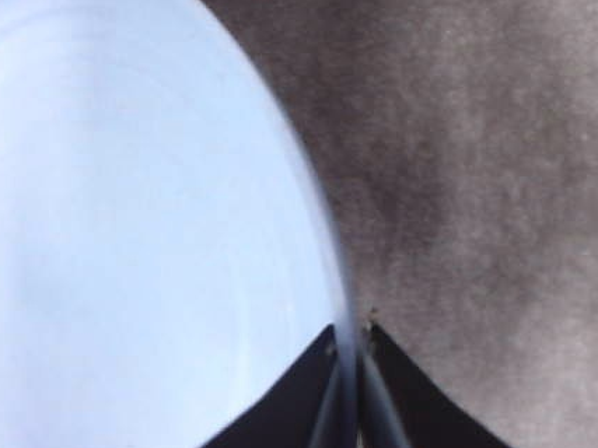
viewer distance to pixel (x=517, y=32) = 17.9 centimeters
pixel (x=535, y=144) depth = 17.5 centimeters
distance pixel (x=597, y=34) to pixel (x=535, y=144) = 3.3 centimeters
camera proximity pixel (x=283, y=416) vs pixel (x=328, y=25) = Pixel (x=283, y=416)
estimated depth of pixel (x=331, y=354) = 11.3 centimeters
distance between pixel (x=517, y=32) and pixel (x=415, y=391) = 12.3 centimeters
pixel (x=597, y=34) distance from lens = 16.6 centimeters
